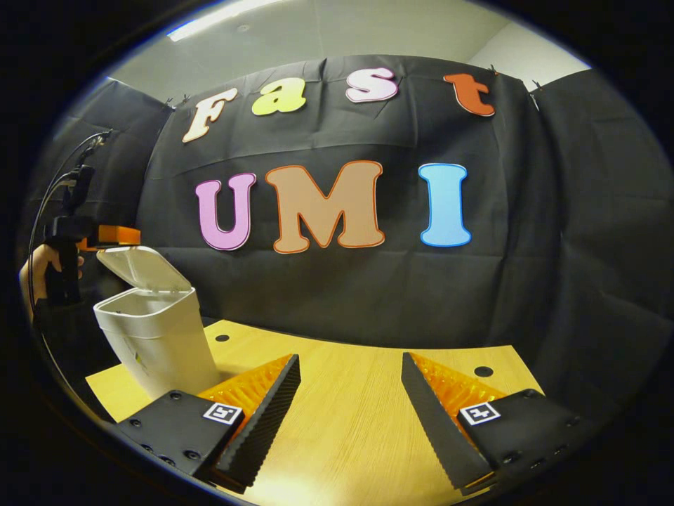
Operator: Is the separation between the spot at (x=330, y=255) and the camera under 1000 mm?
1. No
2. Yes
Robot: 2
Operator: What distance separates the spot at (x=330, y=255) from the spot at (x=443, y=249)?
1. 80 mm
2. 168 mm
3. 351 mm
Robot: 3
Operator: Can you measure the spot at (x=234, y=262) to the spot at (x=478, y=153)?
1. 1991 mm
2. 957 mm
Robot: 2
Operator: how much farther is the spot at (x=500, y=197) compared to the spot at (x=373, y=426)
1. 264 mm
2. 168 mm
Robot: 1
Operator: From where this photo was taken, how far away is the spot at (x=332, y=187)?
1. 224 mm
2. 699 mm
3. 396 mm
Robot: 2
